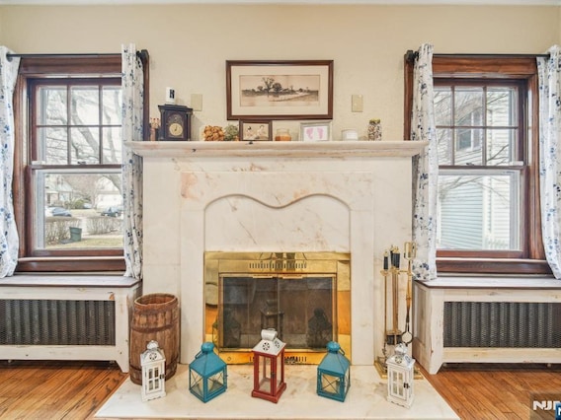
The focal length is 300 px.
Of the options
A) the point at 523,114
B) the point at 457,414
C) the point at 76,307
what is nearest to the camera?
the point at 457,414

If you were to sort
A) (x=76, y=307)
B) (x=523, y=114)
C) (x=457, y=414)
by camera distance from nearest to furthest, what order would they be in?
1. (x=457, y=414)
2. (x=76, y=307)
3. (x=523, y=114)

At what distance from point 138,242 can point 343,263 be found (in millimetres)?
1461

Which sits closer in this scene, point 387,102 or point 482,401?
point 482,401

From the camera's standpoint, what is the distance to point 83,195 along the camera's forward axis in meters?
2.38

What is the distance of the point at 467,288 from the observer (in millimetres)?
1958

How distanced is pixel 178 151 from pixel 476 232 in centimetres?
237

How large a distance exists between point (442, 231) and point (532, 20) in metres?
1.73

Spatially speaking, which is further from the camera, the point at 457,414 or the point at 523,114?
the point at 523,114

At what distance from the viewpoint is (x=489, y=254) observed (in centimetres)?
235

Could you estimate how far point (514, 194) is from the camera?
7.83 feet

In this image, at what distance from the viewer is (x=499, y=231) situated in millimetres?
2398

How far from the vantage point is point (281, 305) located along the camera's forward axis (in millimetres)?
2024

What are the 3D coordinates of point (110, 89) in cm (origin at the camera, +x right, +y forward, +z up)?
(-136, 235, 97)

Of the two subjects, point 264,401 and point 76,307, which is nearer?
point 264,401

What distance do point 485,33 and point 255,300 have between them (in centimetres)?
263

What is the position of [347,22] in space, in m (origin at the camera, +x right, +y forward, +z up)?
(0.50, 2.24, 1.42)

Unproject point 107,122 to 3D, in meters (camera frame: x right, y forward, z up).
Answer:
(-1.39, 2.36, 0.70)

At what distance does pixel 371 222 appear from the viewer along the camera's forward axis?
78.3 inches

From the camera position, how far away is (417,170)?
2.17 meters

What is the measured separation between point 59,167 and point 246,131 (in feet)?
4.96

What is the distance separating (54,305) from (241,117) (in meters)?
1.85

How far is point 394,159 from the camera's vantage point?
6.59 feet
